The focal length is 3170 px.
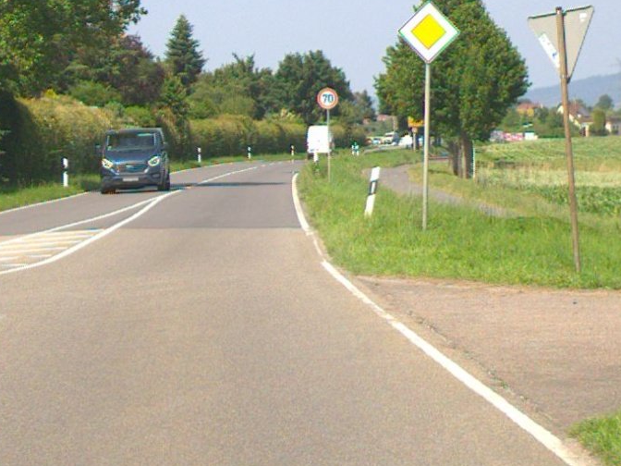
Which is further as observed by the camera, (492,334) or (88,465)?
(492,334)

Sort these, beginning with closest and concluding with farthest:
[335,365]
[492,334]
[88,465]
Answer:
[88,465], [335,365], [492,334]

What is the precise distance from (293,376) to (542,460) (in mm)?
5135

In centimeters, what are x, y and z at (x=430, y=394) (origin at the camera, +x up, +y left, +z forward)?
(-90, -67, 1780)

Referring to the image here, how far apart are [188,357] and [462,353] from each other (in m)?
1.81

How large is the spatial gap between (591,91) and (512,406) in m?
15.3

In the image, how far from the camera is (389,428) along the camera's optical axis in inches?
620

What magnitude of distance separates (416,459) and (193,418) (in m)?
2.52

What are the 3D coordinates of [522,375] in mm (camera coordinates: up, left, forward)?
(-856, -1280, 19198)

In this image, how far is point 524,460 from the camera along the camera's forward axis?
14131 mm

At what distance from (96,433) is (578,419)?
8.31ft

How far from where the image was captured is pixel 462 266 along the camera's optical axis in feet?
106

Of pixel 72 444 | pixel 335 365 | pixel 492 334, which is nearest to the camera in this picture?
pixel 72 444

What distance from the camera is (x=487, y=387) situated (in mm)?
18217

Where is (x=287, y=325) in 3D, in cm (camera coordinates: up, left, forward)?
(-70, 18, 2414)

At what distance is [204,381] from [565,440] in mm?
4221

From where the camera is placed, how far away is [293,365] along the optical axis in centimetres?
1999

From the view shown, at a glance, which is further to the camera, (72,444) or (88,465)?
(72,444)

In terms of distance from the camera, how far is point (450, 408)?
662 inches

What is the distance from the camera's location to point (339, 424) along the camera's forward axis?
52.3 feet

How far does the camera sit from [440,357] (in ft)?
67.7

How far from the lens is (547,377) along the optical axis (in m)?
19.0
